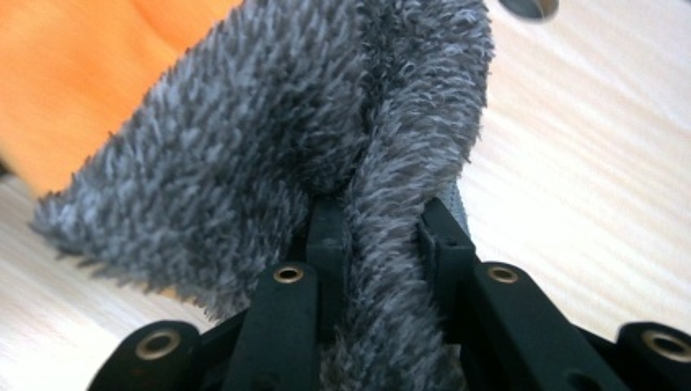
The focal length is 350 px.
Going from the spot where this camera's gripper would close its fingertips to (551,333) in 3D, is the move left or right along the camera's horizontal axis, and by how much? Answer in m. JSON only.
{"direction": "right", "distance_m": 0.023}

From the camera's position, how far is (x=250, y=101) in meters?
0.083

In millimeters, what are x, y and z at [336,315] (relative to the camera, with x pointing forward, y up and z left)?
(80, -27, 2)

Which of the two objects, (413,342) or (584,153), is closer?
(413,342)

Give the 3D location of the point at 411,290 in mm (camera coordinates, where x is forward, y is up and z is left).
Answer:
(78, -21, -15)

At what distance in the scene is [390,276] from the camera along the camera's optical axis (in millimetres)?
80

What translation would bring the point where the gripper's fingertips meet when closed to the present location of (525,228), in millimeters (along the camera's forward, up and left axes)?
(85, -10, -93)

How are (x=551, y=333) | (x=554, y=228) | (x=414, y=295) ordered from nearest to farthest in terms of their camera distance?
(x=551, y=333) → (x=414, y=295) → (x=554, y=228)

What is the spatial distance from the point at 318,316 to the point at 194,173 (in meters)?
0.045

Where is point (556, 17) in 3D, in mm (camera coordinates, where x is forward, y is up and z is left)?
(252, 129, -153)

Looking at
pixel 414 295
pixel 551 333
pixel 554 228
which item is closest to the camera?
pixel 551 333

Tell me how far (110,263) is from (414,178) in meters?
0.076

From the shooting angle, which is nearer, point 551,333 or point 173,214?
point 551,333

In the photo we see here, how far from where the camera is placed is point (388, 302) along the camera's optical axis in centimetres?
7.8

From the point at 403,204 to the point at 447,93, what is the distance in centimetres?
3.2

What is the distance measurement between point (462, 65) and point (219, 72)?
62 millimetres

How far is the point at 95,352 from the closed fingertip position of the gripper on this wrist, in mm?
137

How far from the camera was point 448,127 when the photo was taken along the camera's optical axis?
92 mm

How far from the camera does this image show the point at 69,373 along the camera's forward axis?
14.8cm

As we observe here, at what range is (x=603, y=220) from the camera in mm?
206

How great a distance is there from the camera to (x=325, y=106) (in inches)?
3.62

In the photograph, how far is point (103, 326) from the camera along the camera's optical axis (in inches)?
6.12

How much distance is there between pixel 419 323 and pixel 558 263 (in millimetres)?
157

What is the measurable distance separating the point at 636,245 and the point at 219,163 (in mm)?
235

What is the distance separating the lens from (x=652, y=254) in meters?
0.203

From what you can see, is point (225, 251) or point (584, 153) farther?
point (584, 153)

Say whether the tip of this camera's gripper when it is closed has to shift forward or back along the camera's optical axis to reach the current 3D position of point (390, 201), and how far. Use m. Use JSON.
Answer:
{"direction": "back", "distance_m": 0.023}
